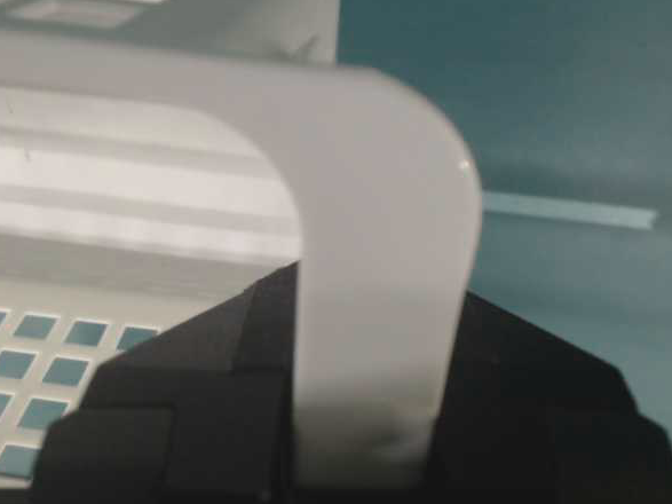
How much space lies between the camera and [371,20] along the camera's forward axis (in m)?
0.416

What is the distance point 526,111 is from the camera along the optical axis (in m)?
0.436

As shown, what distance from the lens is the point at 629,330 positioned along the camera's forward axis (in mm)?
493

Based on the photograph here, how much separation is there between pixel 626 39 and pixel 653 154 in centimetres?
7.0

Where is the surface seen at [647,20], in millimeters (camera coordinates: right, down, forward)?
(163, -121, 391)

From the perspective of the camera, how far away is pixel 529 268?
48.3 cm

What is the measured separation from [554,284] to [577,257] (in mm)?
24

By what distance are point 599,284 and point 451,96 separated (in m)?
0.159

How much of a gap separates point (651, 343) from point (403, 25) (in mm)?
265

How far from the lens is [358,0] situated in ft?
1.345

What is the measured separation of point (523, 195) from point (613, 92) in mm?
79

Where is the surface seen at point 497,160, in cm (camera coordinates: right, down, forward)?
(9.8, -5.5, 45.2)

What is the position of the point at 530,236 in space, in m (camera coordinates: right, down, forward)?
(0.123, -0.010, 0.473)

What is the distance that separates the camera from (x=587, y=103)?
426 mm

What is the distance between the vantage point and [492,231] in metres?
0.473

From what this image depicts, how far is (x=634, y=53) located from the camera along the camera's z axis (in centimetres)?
40.3

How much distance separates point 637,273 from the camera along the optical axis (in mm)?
471

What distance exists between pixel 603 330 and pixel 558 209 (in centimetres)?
9.6
